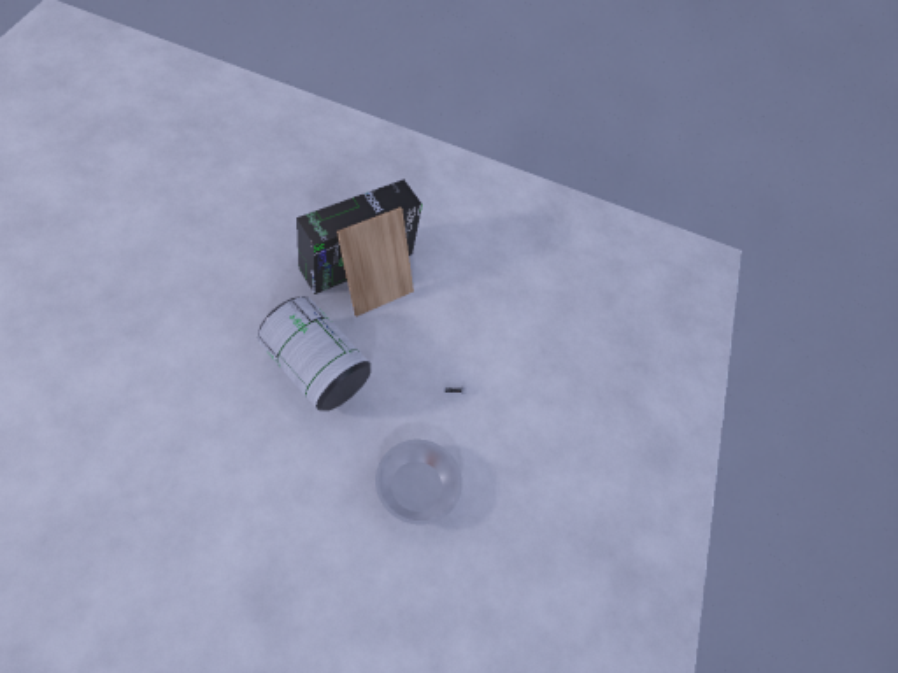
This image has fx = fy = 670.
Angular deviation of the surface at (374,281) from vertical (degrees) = 26
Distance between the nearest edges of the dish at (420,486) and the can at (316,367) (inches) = 3.0
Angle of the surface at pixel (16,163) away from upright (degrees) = 90
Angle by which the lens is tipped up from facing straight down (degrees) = 31
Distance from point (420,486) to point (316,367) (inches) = 6.6
